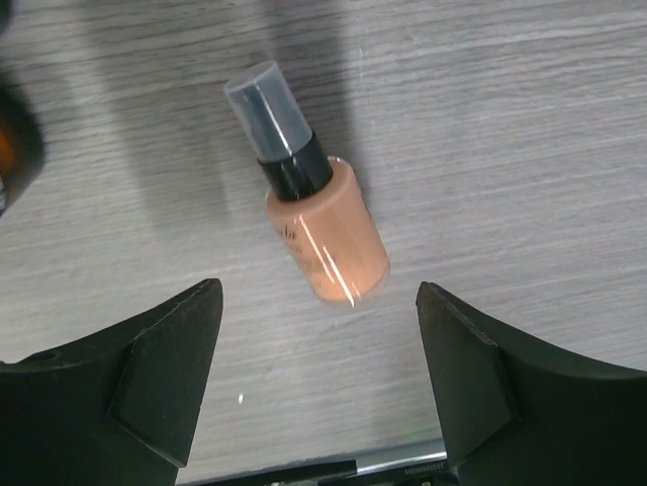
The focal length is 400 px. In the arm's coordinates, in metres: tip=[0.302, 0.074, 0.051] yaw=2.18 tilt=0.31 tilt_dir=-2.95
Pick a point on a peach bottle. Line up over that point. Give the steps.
Peach bottle: at (321, 239)
Going straight down, the gripper lands at: (315, 279)
Error right in the picture ≈ 0.003 m
Error up in the picture ≈ 0.020 m
Picture right, in the arm's axes = (cos(yaw), sin(yaw)) = (cos(2.18), sin(2.18)) = (-0.572, 0.820)
Picture up, in the arm's axes = (-sin(yaw), cos(yaw)) = (-0.820, -0.572)
Move = error right * picture right + error up * picture up = 0.003 * (-0.572, 0.820) + 0.020 * (-0.820, -0.572) = (-0.018, -0.009) m
Target = tip + move = (0.302, 0.074) + (-0.018, -0.009) = (0.284, 0.065) m
Distance to move = sqrt((-0.018)^2 + (-0.009)^2) = 0.02012 m
Lined up before moving (within 0.02 m)? 0.02012 >= 0.02, so no
